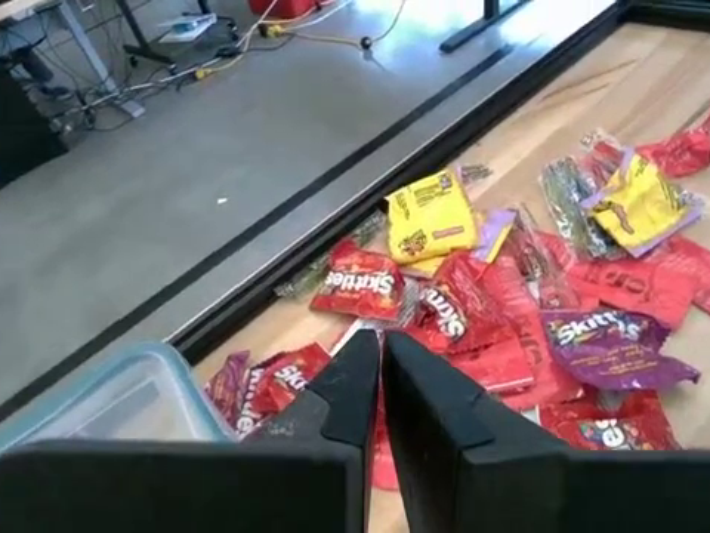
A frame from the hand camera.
distance from camera to point (21,376)?
=> ~1.55 meters
What is the depth value of point (197,28)?
=> ~3.11 meters
Can you tell if point (660,422) is closer to the camera than point (207,228)?
=> yes
I want to know how far point (682,68) is from point (206,85).
=> ~2.78 meters
From the camera, how far is point (682,68)?
=> ~0.50 meters
Point (407,133): more than 1 meter from the lens or not?
=> yes
